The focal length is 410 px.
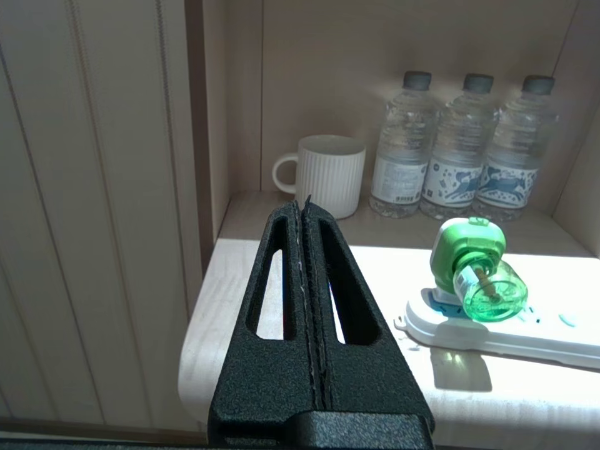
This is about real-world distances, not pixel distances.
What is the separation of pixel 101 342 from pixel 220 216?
19.23 inches

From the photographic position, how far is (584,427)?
34.1 cm

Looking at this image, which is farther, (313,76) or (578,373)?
(313,76)

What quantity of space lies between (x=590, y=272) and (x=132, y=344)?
750mm

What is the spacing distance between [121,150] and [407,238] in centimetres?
41.9

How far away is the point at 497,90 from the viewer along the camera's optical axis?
54.2 cm

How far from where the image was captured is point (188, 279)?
2.284ft

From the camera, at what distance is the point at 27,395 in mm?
861

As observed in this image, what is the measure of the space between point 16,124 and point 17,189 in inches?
4.34

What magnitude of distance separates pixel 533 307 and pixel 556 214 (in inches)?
9.76

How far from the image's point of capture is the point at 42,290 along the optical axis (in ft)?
2.330

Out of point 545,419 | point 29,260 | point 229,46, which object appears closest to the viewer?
point 545,419

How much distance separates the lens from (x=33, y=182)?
0.606 metres

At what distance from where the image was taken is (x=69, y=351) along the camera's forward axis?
790 millimetres

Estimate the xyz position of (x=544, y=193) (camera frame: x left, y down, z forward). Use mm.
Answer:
(-333, -43, 584)

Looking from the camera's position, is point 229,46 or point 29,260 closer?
point 229,46

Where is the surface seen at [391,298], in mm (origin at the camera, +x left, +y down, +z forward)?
(-89, 73, 408)

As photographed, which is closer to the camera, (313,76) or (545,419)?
(545,419)

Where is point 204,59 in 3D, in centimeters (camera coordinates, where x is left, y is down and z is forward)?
(8.8, -15.2, 36.7)

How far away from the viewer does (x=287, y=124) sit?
554 mm

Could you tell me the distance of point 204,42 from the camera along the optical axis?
0.360 meters

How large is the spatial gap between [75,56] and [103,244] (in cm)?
30.0

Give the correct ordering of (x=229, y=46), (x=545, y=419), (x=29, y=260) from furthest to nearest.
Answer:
1. (x=29, y=260)
2. (x=229, y=46)
3. (x=545, y=419)
